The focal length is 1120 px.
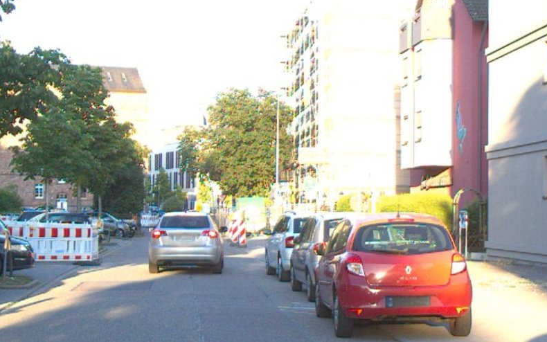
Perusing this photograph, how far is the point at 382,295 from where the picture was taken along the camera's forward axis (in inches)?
534

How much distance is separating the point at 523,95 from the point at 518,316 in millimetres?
16350

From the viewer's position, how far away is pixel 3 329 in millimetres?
14669

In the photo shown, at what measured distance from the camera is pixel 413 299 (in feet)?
45.0

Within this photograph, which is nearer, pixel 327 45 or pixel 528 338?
pixel 528 338

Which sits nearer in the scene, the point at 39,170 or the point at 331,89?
the point at 39,170

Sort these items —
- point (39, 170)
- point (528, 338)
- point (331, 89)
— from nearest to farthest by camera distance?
1. point (528, 338)
2. point (39, 170)
3. point (331, 89)

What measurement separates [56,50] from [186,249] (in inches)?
211

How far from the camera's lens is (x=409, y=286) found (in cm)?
1367

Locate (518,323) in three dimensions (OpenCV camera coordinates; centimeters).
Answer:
(335, 200, 1550)

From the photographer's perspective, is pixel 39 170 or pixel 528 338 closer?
pixel 528 338

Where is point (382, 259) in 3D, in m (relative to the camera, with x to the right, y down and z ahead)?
(1.33, 1.03, 13.73)

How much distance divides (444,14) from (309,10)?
2689 cm

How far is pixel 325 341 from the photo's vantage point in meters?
13.4

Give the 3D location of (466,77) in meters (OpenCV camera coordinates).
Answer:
(8.56, -3.95, 50.35)

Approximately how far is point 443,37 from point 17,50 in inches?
1310

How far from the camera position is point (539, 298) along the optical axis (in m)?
19.9

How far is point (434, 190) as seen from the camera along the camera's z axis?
182 ft

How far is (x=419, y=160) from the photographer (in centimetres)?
5306

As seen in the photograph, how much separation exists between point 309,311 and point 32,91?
779cm

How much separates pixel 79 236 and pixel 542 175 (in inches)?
504

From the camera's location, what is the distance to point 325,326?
15.2 metres

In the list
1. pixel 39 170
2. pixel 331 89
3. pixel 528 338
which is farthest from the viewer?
pixel 331 89
